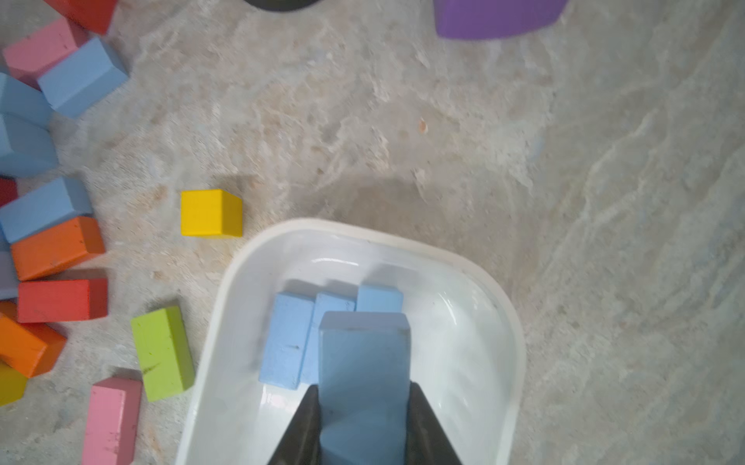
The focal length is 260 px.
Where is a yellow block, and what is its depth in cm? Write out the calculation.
Pixel: (210, 209)
Edges: (211, 189), (211, 236)
Apparent size = 236 - 189 = 47 px
Physical size ≈ 3.2 cm
Depth = focal length × physical size / apparent size = 260 × 3.2 / 47 = 17.7 cm
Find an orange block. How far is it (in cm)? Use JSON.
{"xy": [71, 243], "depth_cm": 20.8}
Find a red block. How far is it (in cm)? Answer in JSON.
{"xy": [66, 296], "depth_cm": 20.6}
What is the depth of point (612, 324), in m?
0.19
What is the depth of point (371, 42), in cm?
21.5
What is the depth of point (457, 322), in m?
0.20
